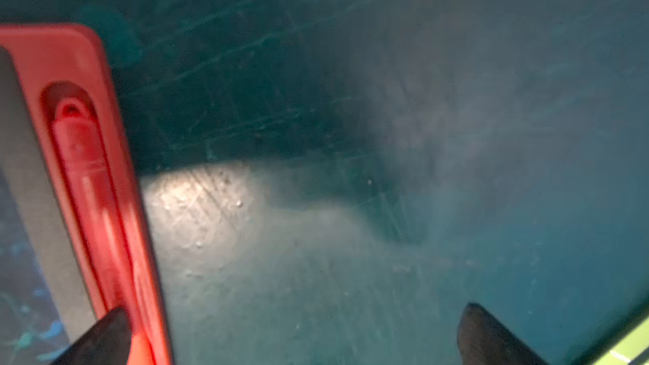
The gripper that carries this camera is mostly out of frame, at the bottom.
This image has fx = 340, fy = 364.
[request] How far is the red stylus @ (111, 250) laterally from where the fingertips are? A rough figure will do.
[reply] left: 5 cm
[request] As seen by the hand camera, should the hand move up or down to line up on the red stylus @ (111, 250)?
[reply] up
